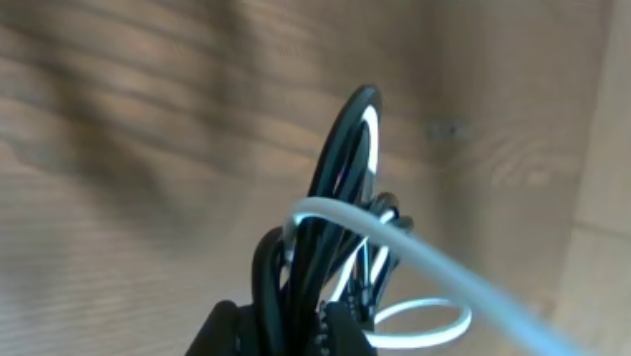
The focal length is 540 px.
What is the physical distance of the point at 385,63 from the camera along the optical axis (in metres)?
0.36

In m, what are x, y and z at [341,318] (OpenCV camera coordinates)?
(0.004, 0.022, 0.087)

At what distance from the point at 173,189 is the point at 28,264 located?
0.07 m

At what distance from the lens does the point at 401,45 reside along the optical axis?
0.37m

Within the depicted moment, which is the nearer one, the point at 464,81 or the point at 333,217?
the point at 333,217

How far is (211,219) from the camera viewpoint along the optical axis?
0.26 m

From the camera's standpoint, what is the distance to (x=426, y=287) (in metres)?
0.47

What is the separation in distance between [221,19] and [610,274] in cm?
79.8

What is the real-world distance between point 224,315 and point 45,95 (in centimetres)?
13.8

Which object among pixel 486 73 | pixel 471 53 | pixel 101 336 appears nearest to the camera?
pixel 101 336

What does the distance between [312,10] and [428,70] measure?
14.5cm

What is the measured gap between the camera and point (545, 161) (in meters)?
0.70

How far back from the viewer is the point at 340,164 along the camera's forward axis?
12.5 centimetres

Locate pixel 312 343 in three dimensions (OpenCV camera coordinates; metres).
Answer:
(-0.001, 0.026, 0.087)

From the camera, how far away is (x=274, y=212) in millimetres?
298

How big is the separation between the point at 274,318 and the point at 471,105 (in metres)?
0.43

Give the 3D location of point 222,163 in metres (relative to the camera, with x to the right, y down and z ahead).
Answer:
(-0.046, -0.008, 0.261)

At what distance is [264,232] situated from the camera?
0.29 meters

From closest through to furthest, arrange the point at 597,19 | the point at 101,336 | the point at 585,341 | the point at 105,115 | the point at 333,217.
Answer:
the point at 333,217 < the point at 105,115 < the point at 101,336 < the point at 597,19 < the point at 585,341

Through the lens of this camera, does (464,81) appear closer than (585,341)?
Yes

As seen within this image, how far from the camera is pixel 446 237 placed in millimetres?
493

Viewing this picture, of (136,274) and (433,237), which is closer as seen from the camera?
(136,274)

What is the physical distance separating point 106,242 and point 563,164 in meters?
0.70
